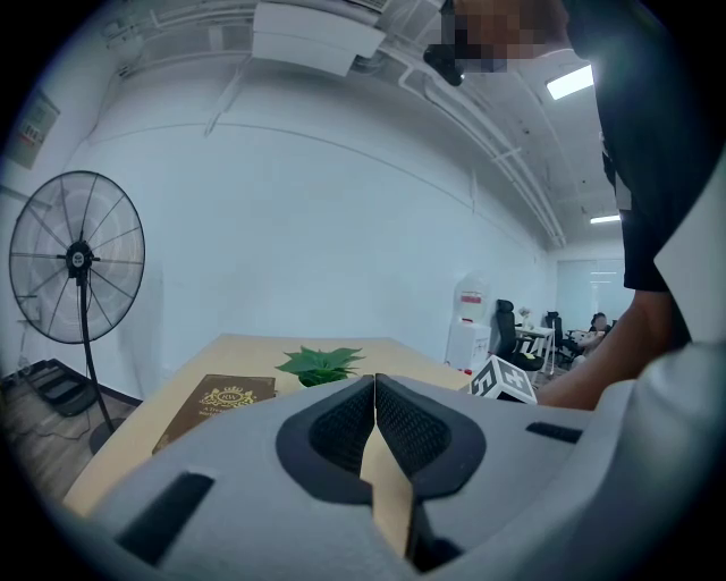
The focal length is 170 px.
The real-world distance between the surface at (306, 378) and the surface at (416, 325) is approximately 1.18 m.
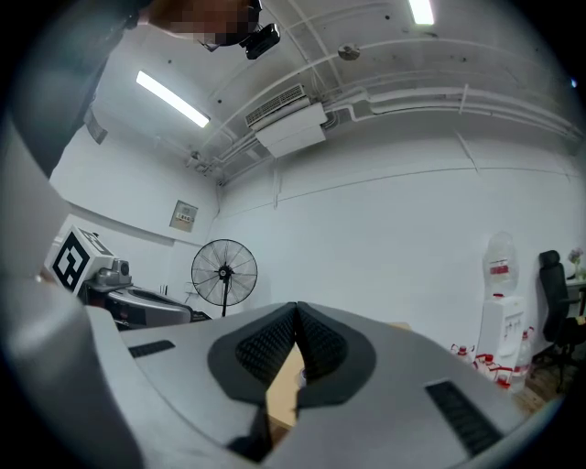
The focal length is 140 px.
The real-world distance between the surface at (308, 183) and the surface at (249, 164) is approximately 1.56 m.
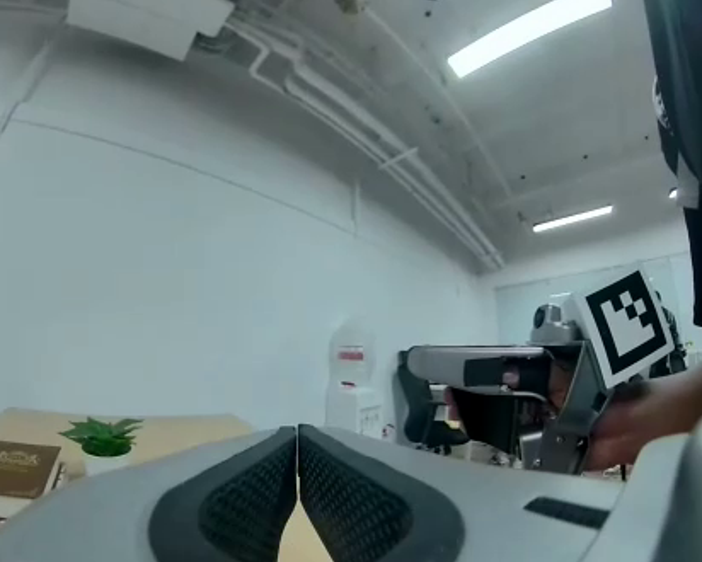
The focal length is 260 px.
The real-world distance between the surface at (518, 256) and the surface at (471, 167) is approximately 2.05 m.
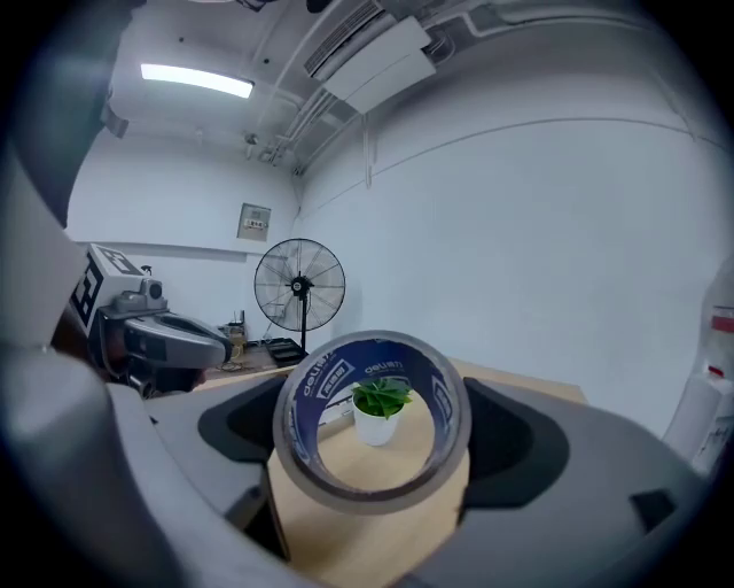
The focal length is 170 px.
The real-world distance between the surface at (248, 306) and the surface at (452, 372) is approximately 2.95 m.
